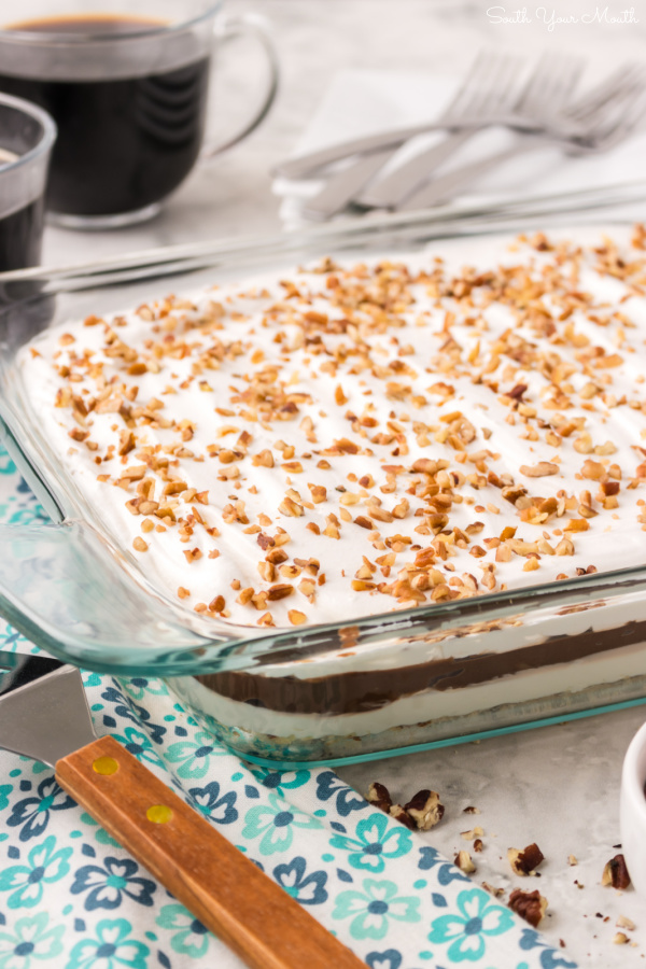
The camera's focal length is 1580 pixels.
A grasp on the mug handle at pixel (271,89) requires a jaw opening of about 31 mm.
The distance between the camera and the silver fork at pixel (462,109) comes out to 692 mm.
